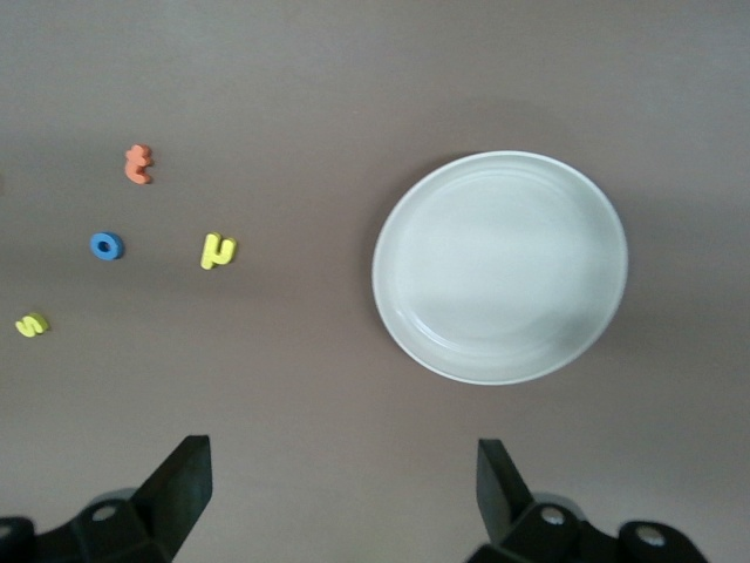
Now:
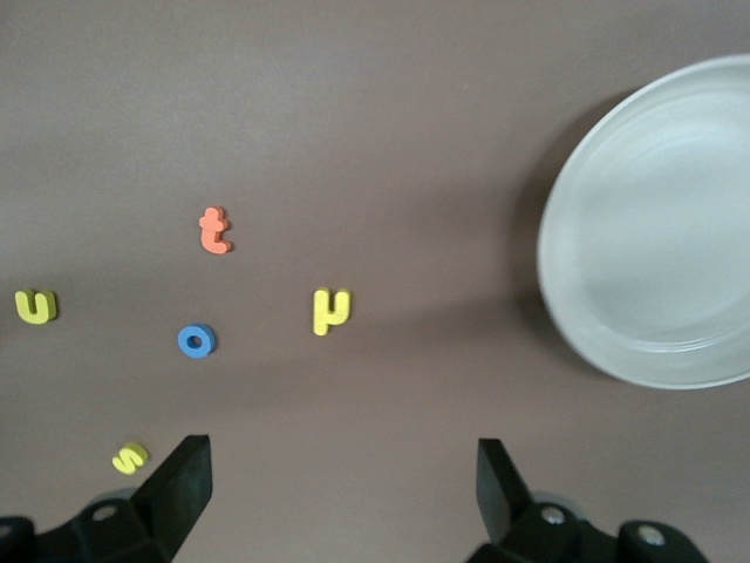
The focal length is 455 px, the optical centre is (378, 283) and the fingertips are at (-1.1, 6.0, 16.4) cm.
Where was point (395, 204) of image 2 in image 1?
[284, 184]
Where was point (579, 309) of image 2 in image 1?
[401, 303]
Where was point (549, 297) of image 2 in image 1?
[377, 287]
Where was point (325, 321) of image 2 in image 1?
[211, 259]
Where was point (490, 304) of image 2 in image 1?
[342, 281]
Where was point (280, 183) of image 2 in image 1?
[198, 142]
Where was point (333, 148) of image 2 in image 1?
[245, 127]
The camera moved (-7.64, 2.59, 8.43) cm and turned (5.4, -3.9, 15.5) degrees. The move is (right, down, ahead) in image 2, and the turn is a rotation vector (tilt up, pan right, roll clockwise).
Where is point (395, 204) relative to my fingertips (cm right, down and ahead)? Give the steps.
In image 1: (284, 184)
Lens distortion: small
With the camera's turn undone = (284, 184) rotated by (-5.4, 3.9, -15.5) degrees = (300, 252)
Disparity in x = 300 - 395 = -95 px
Pixels from centre = 300 - 378 = -78 px
Depth = (focal length * move right - pixels from centre * move ahead) / disparity = (455 * (-7.64) - (-78) * 8.43) / (-95) = (-3476.2 - (-657.54)) / (-95) = -2818.66 / (-95) = 29.7 cm
Right of the camera = (x - centre x) * depth / focal length = (395 - 378) * 29.7 / 455 = 1.1 cm
Down from the camera = (y - centre y) * depth / focal length = (204 - 283) * 29.7 / 455 = -5.2 cm
From the fingertips = (right, down, depth) - fingertips = (1.1, -5.2, 29.7) - (-1.1, 6.0, 16.4) = (2.2, -11.2, 13.3) cm
Between the fingers? no
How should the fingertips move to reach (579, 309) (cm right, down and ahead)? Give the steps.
In image 1: (401, 303)
Lens distortion: small
With the camera's turn undone = (401, 303) rotated by (-5.4, 3.9, -15.5) degrees = (443, 335)
Disparity in x = 443 - 579 = -136 px
Pixels from centre = 443 - 378 = 65 px
Depth = (focal length * move right - pixels from centre * move ahead) / disparity = (455 * (-7.64) - 65 * 8.43) / (-136) = (-3476.2 - 547.95) / (-136) = -4024.15 / (-136) = 29.6 cm
Right of the camera = (x - centre x) * depth / focal length = (579 - 378) * 29.6 / 455 = 13.1 cm
Down from the camera = (y - centre y) * depth / focal length = (309 - 283) * 29.6 / 455 = 1.7 cm
From the fingertips = (right, down, depth) - fingertips = (13.1, 1.7, 29.6) - (-1.1, 6.0, 16.4) = (14.2, -4.3, 13.2) cm
Between the fingers? no
